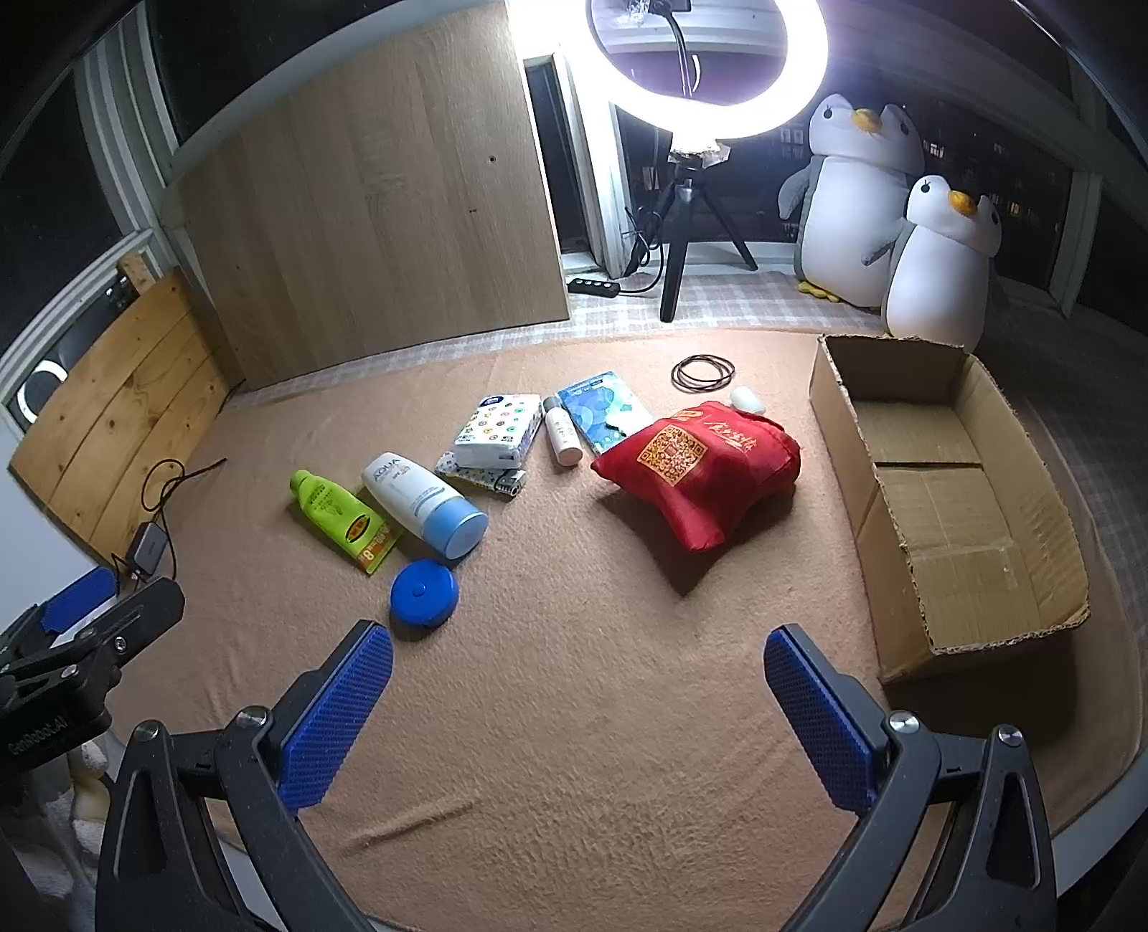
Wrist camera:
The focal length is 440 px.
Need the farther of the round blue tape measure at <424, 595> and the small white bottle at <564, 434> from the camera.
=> small white bottle
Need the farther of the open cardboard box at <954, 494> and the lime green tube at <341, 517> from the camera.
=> lime green tube
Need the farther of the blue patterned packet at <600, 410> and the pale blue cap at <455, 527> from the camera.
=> blue patterned packet
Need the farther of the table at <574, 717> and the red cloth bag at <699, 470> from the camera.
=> red cloth bag
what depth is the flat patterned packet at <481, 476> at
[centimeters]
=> 34.5
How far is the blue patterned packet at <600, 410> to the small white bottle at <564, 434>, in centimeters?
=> 4.7
